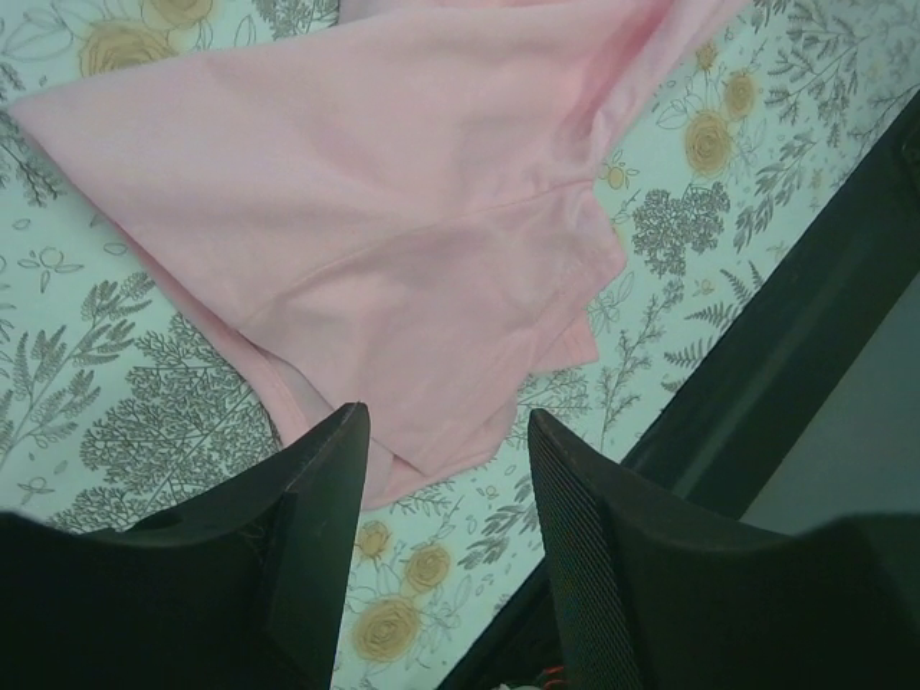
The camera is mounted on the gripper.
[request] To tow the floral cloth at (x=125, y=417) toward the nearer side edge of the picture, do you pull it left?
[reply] yes
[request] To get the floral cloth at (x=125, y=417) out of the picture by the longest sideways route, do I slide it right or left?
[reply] right
